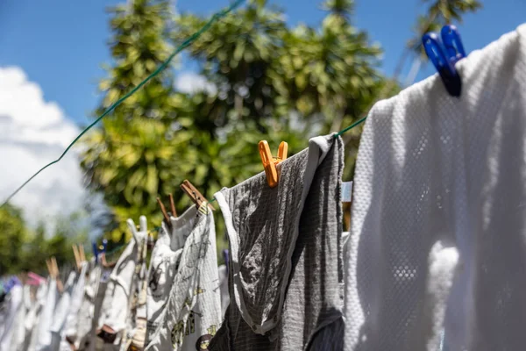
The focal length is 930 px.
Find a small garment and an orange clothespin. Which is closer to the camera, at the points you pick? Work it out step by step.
Small garment: at (167, 266), depth: about 172.2 cm
Orange clothespin: at (272, 161), depth: about 132.5 cm
Compare the depths: 132.5 < 172.2
Answer: orange clothespin
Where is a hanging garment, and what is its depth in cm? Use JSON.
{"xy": [287, 256], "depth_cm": 120.7}
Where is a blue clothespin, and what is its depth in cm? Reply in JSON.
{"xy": [445, 56], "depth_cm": 104.6}
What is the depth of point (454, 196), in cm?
102.0
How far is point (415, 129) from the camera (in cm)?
108.1
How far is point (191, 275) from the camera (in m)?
1.564
